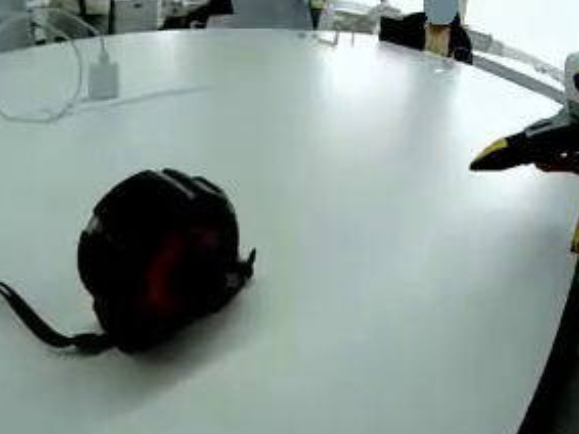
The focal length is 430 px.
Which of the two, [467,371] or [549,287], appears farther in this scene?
[549,287]

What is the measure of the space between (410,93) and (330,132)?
1.512ft

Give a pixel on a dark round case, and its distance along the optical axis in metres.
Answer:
(162,261), 0.189 metres

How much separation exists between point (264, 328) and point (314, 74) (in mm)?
773

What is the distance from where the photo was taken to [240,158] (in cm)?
46.0

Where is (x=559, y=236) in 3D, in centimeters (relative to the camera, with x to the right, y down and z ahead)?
(33.0, 1.6, 45.1)

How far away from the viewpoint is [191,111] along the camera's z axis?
57.7 centimetres

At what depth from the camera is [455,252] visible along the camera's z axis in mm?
371

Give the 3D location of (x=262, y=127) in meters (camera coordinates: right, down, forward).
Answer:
(-0.033, -0.116, 0.556)

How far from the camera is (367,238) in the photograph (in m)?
0.36

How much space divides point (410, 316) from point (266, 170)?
8.79 inches

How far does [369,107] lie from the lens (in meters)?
0.75

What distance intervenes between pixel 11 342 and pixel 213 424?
12.5 centimetres

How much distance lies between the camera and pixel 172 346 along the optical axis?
22.8 cm

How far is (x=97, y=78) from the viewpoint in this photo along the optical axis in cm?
55.8

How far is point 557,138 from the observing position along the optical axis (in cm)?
33.5

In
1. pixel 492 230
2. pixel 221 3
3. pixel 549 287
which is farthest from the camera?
pixel 221 3

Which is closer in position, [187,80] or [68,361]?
[68,361]
